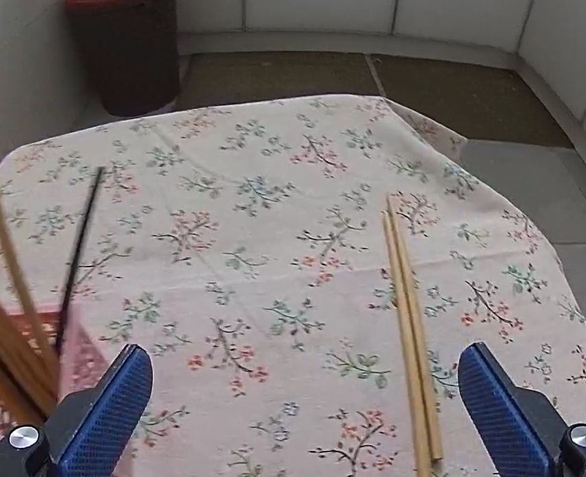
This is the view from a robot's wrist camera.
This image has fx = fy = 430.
The pink slotted holder @ 32,394 sits 19 cm from the camera.
Comparing the floral tablecloth @ 239,256 with the spot at 570,90, the object at greater depth is the spot at 570,90.
From the lens, the spot at 81,54 is about 89 cm away.
Along the camera's viewing axis, the spot at 482,294 is 32 cm out.
Along the camera's viewing axis, the spot at 454,88 is 104 cm out.
Between the spot at 180,181 and the spot at 331,347, the one more in the foreground is the spot at 331,347.
